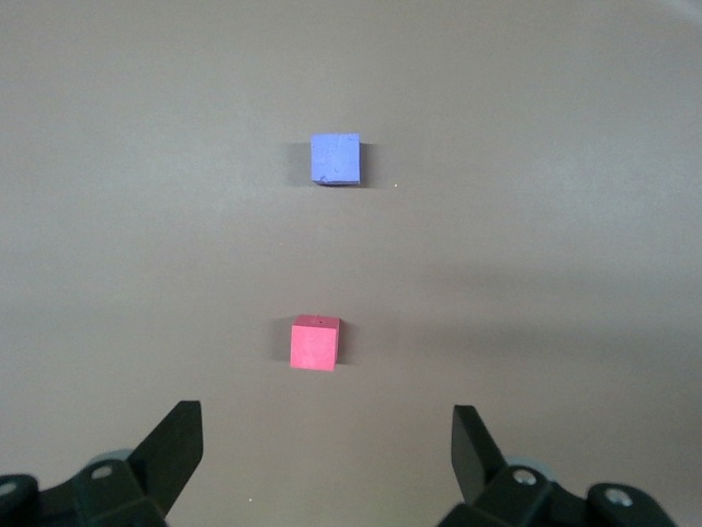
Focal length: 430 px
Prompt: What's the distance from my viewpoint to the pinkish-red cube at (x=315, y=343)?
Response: 0.57 metres

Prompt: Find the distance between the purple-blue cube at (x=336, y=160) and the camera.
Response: 0.54 metres

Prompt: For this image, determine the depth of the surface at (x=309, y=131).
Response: 0.59 metres

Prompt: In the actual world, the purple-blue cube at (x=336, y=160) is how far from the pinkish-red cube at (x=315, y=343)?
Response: 0.24 metres

